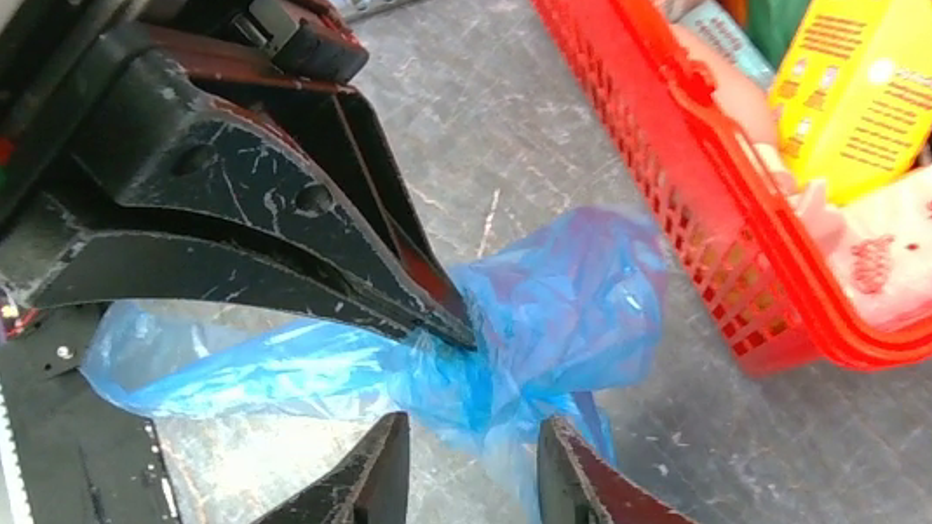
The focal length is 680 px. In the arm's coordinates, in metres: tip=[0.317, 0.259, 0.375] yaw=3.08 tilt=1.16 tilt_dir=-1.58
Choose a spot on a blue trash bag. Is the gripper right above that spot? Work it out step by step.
Blue trash bag: at (567, 302)
Going straight down, the gripper lands at: (537, 505)
Offset right in the picture ≈ 0.023 m
Offset up in the picture ≈ 0.047 m
Picture right, in the arm's axes = (cos(yaw), sin(yaw)) = (cos(3.08), sin(3.08)) = (-0.998, 0.062)
Picture up, in the arm's axes = (-sin(yaw), cos(yaw)) = (-0.062, -0.998)
Move = offset right × picture right + offset up × picture up = 0.023 × (-0.998, 0.062) + 0.047 × (-0.062, -0.998) = (-0.026, -0.045) m
Goal = tip + move = (0.317, 0.259) + (-0.026, -0.045) = (0.291, 0.214) m
Length of the move = √((-0.026)² + (-0.045)²) = 0.052 m
Lined up (within 0.02 m)? 0.052 ≥ 0.02, so no
